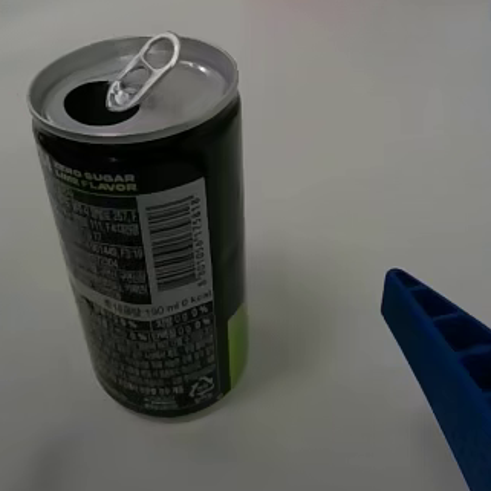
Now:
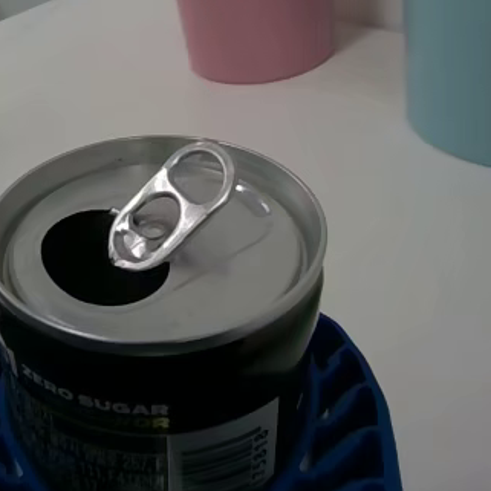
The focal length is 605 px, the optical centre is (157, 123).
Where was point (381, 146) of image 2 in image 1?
[462, 40]
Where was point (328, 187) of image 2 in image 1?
[398, 71]
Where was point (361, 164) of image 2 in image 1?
[438, 54]
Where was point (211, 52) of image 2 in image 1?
out of view
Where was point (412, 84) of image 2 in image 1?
out of view
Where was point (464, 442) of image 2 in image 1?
out of view
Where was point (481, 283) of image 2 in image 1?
out of view
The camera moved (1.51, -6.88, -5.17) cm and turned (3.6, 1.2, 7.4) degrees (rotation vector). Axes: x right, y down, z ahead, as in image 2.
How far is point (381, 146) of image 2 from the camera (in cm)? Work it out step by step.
In image 1: (462, 40)
Lens distortion: small
Without the rotation = (462, 40) rotated by (-3.6, -1.2, -7.4) degrees = (433, 42)
Parallax in y = 42 - 146 = -104 px
Pixels from centre = 42 - 123 = -81 px
Depth = (focal length * move down - pixels from centre * move ahead) / parallax = (605 * (-6.88) - (-81) * (-5.17)) / (-104) = (-4162.4 - 418.77) / (-104) = -4581.17 / (-104) = 44.0 cm
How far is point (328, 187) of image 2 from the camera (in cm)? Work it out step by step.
In image 1: (398, 71)
Lens distortion: small
Without the rotation = (398, 71) rotated by (-3.6, -1.2, -7.4) degrees = (376, 80)
Parallax in y = 80 - 187 = -107 px
Pixels from centre = 80 - 123 = -43 px
Depth = (focal length * move down - pixels from centre * move ahead) / parallax = (605 * (-6.88) - (-43) * (-5.17)) / (-107) = (-4162.4 - 222.31) / (-107) = -4384.71 / (-107) = 41.0 cm
